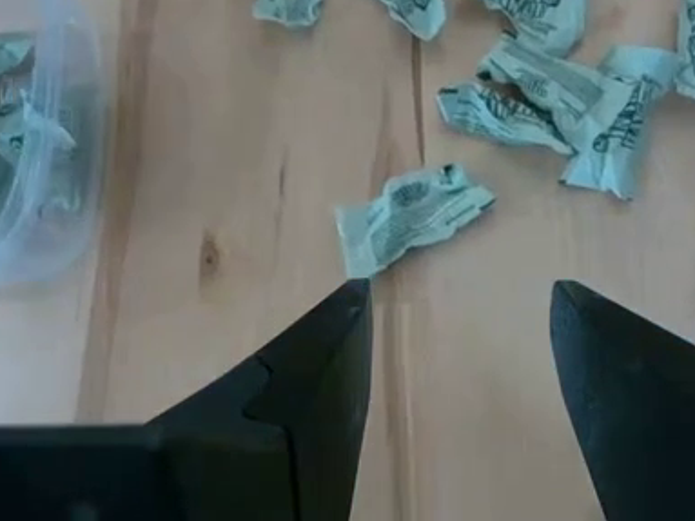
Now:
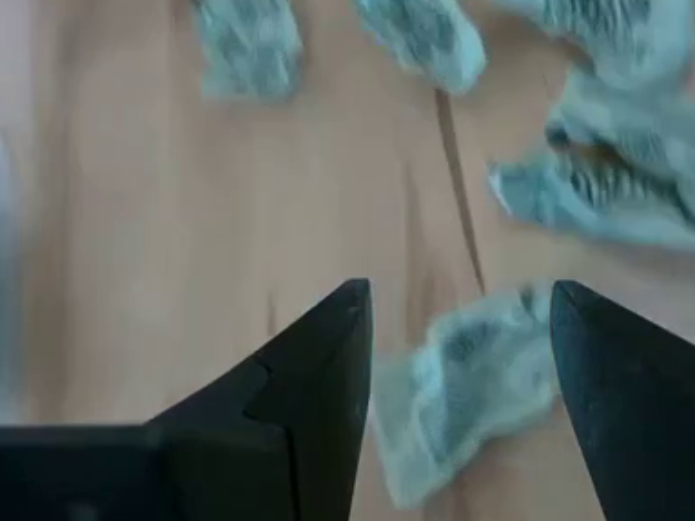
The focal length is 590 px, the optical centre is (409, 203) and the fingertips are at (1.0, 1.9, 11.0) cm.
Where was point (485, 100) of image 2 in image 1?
[443, 47]
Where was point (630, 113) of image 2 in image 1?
[533, 66]
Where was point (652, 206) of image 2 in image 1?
[534, 123]
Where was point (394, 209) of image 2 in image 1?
[372, 111]
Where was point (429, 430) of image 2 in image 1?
[376, 245]
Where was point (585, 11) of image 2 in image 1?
out of view
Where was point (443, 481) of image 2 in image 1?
[380, 269]
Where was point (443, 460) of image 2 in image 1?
[382, 260]
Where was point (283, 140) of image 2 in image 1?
[303, 58]
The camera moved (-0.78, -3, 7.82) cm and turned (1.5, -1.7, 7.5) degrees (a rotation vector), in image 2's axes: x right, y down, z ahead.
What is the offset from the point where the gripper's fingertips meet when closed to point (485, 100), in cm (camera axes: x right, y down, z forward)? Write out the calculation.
Same point in image 1: (443, 47)
Lens distortion: small
Corrected for the turn = (443, 47) rotated by (-1.5, 1.7, -7.5) degrees = (441, 59)
Disparity in x = 441 − 485 = -44 px
Pixels from centre = 441 − 409 = 32 px
Depth = (focal length × move right − pixels from centre × move ahead) / disparity = (590 × (-0.78) − 32 × 7.82) / (-44) = (-460.2 − 250.24) / (-44) = -710.44 / (-44) = 16.1 cm
Right of the camera = (x − centre x) × depth / focal length = (485 − 409) × 16.1 / 590 = 2.1 cm
Down from the camera = (y − centre y) × depth / focal length = (100 − 203) × 16.1 / 590 = -2.8 cm
From the fingertips = (right, down, depth) − fingertips = (2.1, -2.8, 16.1) − (1.0, 1.9, 11.0) = (1.1, -4.7, 5.1) cm
Between the fingers? no
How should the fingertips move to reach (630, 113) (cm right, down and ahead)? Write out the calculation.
Same point in image 1: (533, 66)
Lens distortion: small
Corrected for the turn = (533, 66) rotated by (-1.5, 1.7, -7.5) degrees = (533, 65)
Disparity in x = 533 − 630 = -97 px
Pixels from centre = 533 − 409 = 124 px
Depth = (focal length × move right − pixels from centre × move ahead) / disparity = (590 × (-0.78) − 124 × 7.82) / (-97) = (-460.2 − 969.68) / (-97) = -1429.88 / (-97) = 14.7 cm
Right of the camera = (x − centre x) × depth / focal length = (630 − 409) × 14.7 / 590 = 5.5 cm
Down from the camera = (y − centre y) × depth / focal length = (113 − 203) × 14.7 / 590 = -2.2 cm
From the fingertips = (right, down, depth) − fingertips = (5.5, -2.2, 14.7) − (1.0, 1.9, 11.0) = (4.5, -4.1, 3.7) cm
Between the fingers? no
